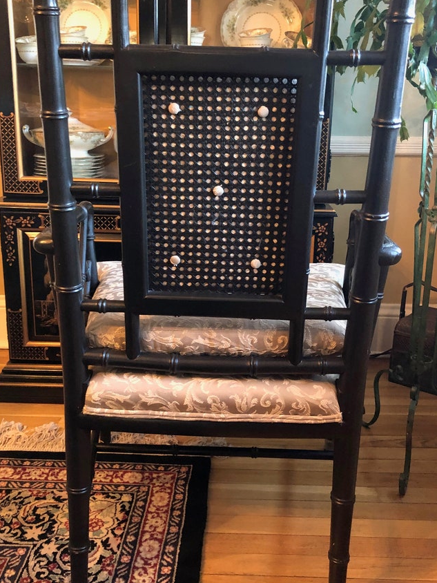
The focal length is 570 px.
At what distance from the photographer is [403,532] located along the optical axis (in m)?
1.44

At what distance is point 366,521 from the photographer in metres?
1.47

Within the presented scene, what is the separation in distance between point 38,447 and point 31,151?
941 mm

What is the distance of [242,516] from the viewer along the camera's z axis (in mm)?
1469

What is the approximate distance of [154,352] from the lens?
1.05 metres

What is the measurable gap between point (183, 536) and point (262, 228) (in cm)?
82

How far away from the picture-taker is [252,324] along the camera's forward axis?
1.06 meters

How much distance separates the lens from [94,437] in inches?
49.6

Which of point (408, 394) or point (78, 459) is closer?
point (78, 459)

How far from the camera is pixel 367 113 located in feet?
6.97

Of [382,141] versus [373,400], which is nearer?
[382,141]

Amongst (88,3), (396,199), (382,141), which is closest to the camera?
(382,141)

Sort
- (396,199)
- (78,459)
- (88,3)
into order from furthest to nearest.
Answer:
(396,199)
(88,3)
(78,459)

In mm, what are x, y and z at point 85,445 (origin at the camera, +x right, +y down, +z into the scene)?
(-255, 295, 1110)

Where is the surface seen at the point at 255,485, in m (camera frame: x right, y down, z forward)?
(0.10, 0.52, 1.58)

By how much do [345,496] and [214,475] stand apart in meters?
0.56

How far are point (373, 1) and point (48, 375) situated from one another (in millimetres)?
1514

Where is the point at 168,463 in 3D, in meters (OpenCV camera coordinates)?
(-0.14, 0.48, 1.63)

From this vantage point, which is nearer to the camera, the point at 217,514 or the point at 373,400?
the point at 217,514

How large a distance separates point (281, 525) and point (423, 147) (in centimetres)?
103

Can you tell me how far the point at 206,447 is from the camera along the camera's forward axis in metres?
1.40

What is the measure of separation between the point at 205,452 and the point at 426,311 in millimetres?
701

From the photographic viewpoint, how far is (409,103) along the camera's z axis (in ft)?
6.91
